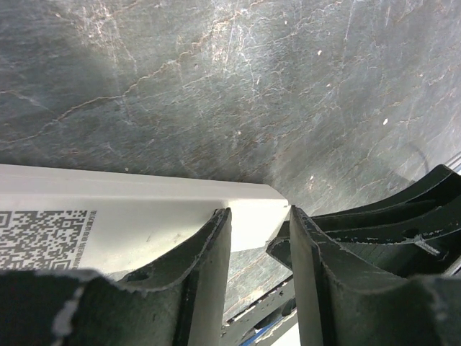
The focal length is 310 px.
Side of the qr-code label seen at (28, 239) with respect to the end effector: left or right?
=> Left, as far as I can tell.
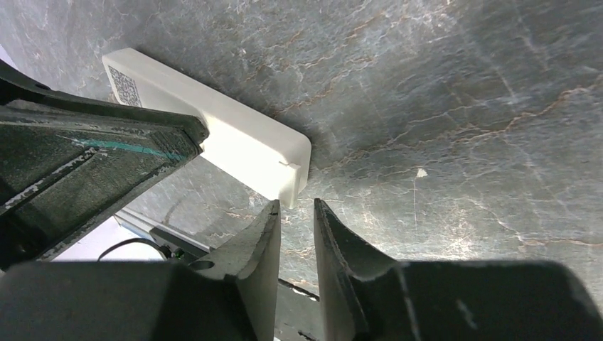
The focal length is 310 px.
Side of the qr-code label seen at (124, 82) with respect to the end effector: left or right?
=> Left, as far as I can tell.
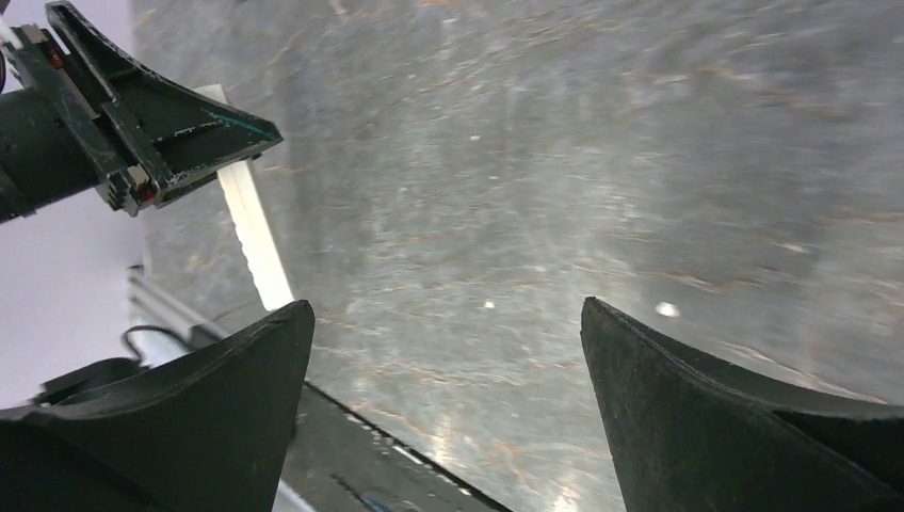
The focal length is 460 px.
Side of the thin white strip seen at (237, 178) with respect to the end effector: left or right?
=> Left, as far as I can tell.
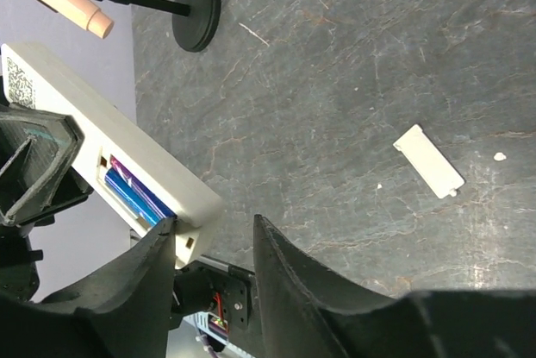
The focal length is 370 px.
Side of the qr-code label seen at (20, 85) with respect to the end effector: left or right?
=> Left, as far as I can tell.
